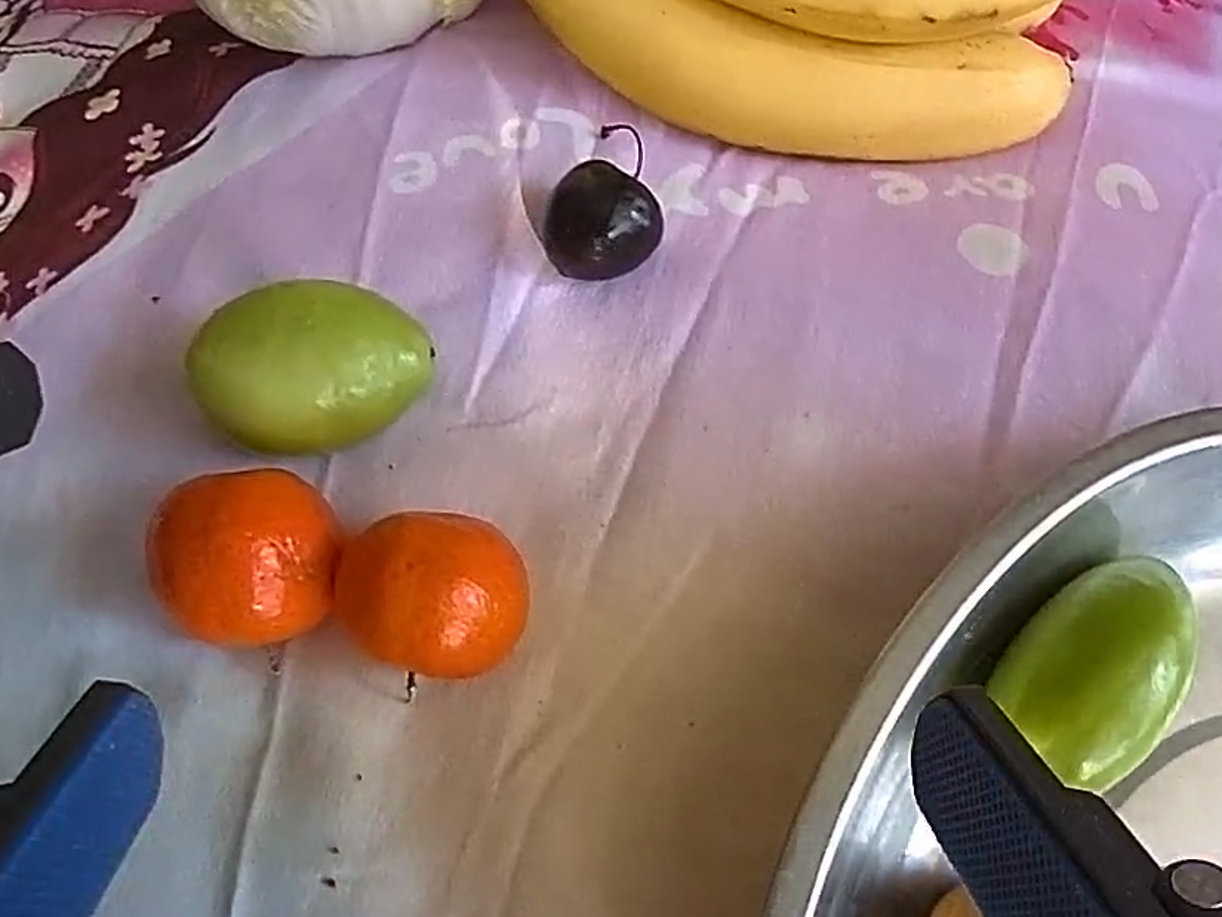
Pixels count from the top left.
Would a robot be mistaken if it reported that the dark cherry at <603, 224> appears right of the green fruit at <310, 368> in the camera image? no
Turned a quarter turn clockwise, would the green fruit at <310, 368> sit above the dark cherry at <603, 224> in the picture? yes
